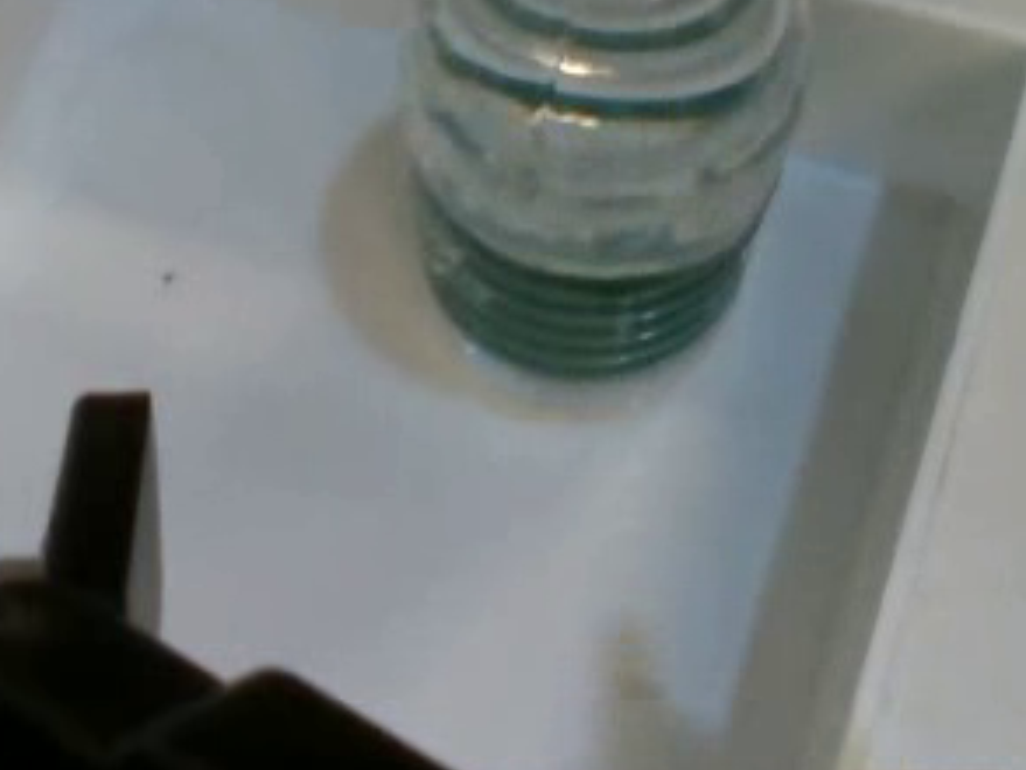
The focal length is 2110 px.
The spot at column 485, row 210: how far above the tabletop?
Its height is 0.110 m.
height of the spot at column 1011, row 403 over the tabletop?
Its height is 0.000 m.
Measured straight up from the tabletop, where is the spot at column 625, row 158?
Its height is 0.131 m.
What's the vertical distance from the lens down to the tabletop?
It's 0.416 m up.
